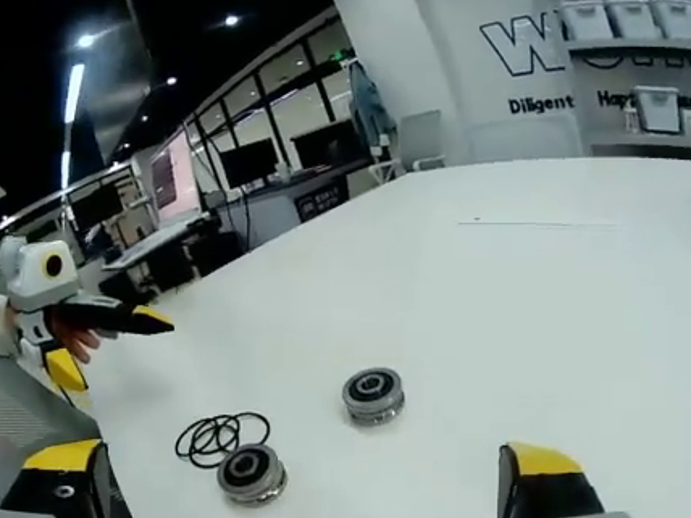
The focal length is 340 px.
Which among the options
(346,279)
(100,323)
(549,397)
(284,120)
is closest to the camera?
(549,397)

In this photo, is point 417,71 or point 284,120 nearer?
point 417,71

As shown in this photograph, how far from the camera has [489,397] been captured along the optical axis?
0.650 feet

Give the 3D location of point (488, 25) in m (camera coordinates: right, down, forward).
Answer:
(1.124, -1.736, 1.934)

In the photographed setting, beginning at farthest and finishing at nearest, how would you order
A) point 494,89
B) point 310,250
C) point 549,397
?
1. point 494,89
2. point 310,250
3. point 549,397

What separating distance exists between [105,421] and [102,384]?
0.346 ft

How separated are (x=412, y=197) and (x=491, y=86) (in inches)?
79.30

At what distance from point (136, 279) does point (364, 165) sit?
2825 mm

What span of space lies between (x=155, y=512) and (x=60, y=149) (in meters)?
5.27

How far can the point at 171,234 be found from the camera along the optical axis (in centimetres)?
72.5

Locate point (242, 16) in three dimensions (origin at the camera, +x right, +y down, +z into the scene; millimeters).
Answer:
(-993, -2707, 2949)

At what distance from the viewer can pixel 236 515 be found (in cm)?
15.2

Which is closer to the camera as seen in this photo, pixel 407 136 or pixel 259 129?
pixel 407 136

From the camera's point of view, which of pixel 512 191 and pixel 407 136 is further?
pixel 407 136

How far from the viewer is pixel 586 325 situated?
22.5 cm

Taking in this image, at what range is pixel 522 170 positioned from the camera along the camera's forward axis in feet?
2.71

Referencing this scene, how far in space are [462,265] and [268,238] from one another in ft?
7.45

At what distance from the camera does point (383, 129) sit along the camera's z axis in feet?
8.21

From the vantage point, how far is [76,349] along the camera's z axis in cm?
27.9

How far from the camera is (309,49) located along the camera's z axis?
3501mm

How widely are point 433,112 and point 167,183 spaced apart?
1977 mm

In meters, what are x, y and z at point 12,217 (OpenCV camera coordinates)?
(-5.287, -0.859, 3.505)

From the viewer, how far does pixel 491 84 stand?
2165 millimetres
